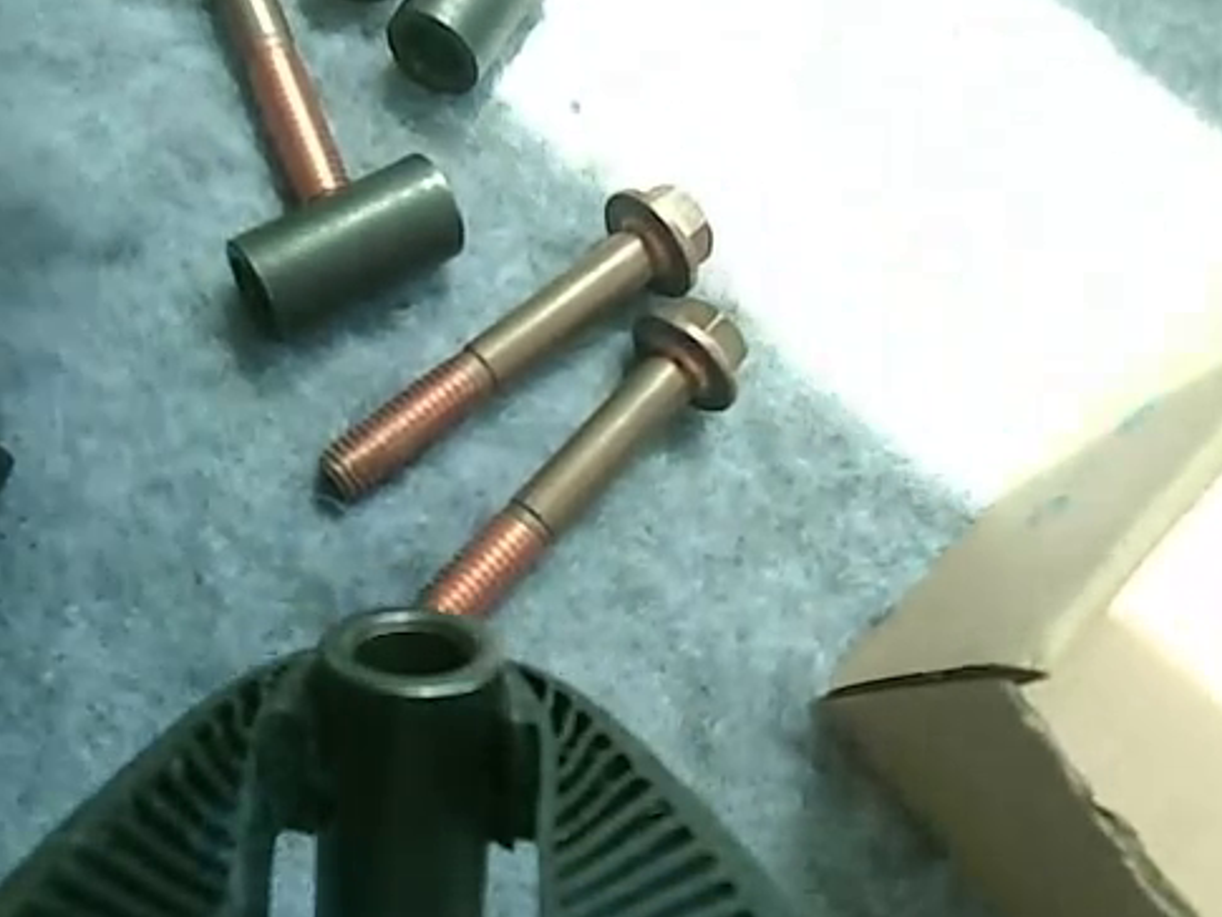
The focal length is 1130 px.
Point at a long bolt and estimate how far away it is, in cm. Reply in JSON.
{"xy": [653, 248], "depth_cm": 18.5}
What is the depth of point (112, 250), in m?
0.18
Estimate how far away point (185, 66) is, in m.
0.19
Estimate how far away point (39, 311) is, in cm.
17.6
